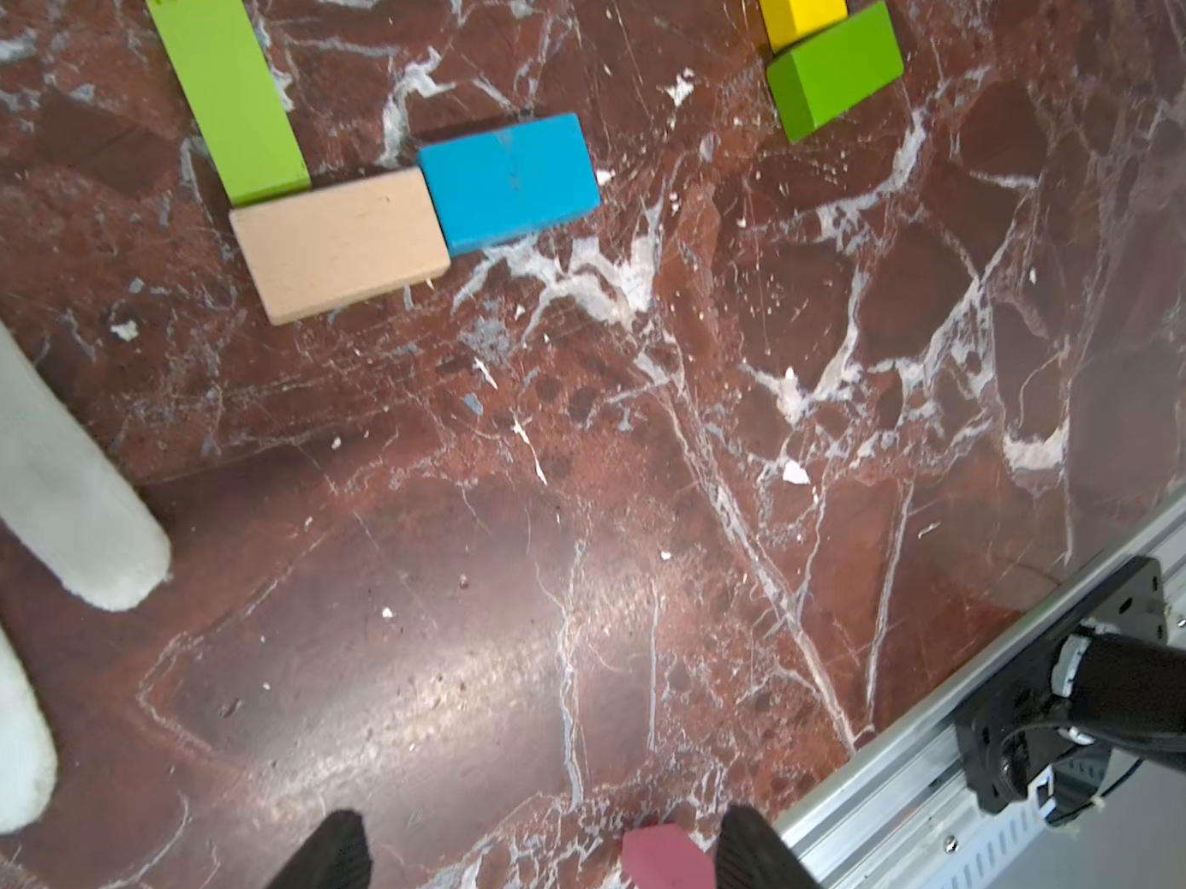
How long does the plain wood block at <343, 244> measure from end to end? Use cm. 5.9 cm
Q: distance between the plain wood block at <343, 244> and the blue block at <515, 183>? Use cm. 6.1 cm
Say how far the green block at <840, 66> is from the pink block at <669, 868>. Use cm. 32.0 cm
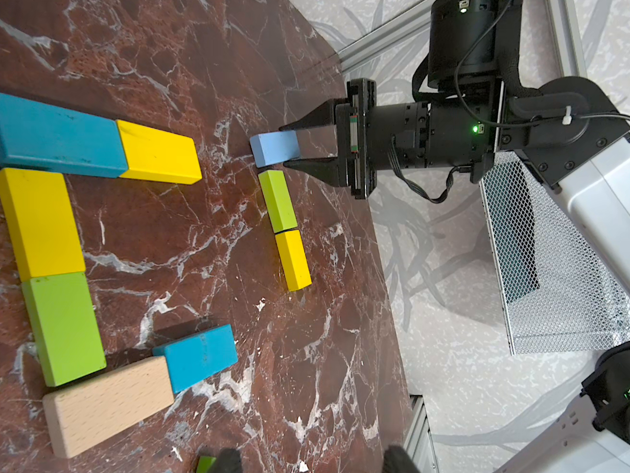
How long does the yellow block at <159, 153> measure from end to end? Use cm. 5.4 cm
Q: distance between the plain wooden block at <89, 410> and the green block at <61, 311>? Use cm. 4.9 cm
